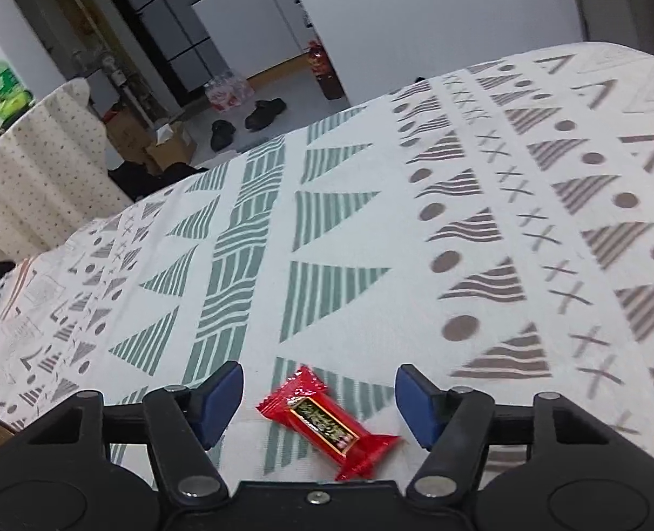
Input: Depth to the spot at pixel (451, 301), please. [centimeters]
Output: 20.9 centimeters
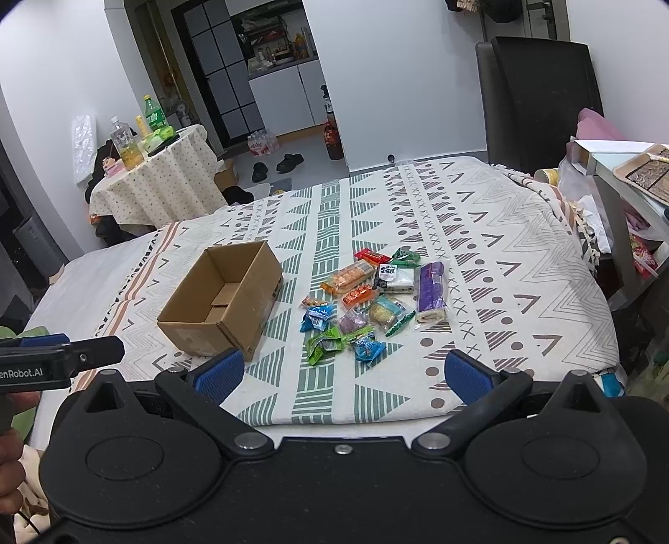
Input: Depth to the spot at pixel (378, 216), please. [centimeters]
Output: 70.6 centimeters
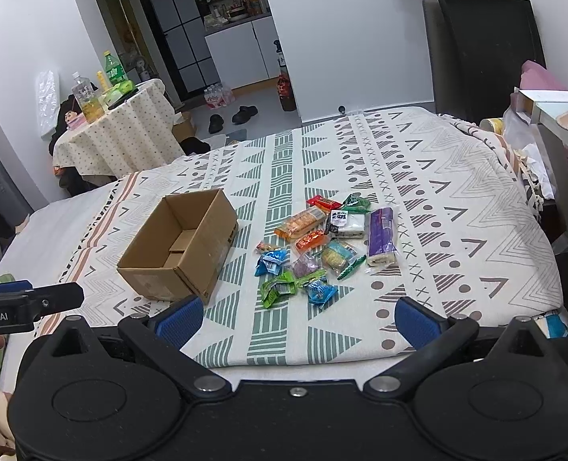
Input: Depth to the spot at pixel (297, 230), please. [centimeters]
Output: 53.0 centimeters
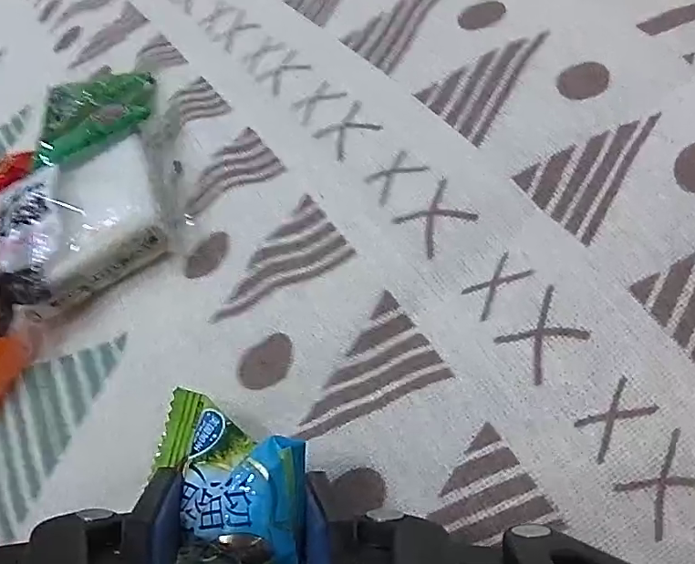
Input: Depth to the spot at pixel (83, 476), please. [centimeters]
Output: 18.9 centimeters
